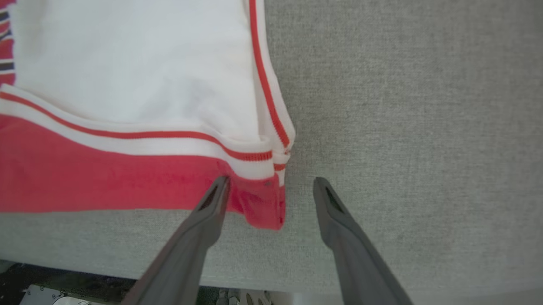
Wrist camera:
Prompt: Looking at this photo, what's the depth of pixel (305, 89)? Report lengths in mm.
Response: Approximately 108mm.

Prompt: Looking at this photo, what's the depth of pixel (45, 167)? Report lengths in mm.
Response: Approximately 113mm.

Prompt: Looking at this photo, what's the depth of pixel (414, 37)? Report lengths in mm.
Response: Approximately 105mm.

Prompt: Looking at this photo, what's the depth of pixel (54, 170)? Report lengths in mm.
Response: Approximately 113mm.

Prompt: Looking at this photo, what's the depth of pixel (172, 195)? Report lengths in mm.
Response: Approximately 114mm.

